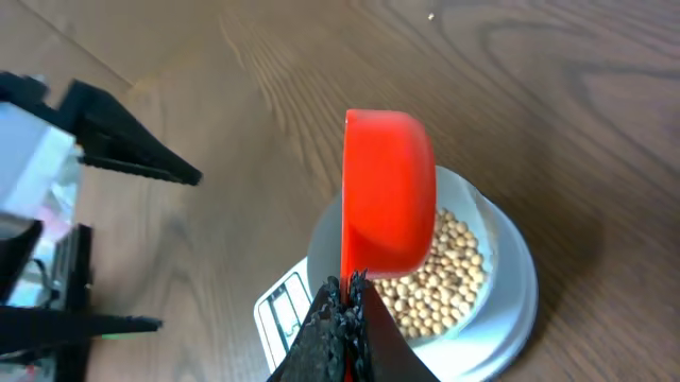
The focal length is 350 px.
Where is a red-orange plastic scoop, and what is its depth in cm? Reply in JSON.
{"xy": [388, 166], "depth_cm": 10.9}
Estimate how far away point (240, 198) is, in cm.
43.5
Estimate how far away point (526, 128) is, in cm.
29.3
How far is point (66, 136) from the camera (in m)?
0.127
